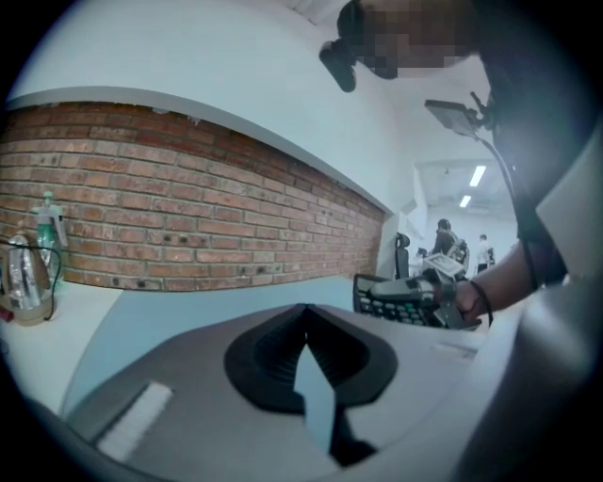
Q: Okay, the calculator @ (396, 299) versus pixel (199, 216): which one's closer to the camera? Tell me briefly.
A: Between the calculator @ (396, 299) and pixel (199, 216), the one closer to the camera is the calculator @ (396, 299).
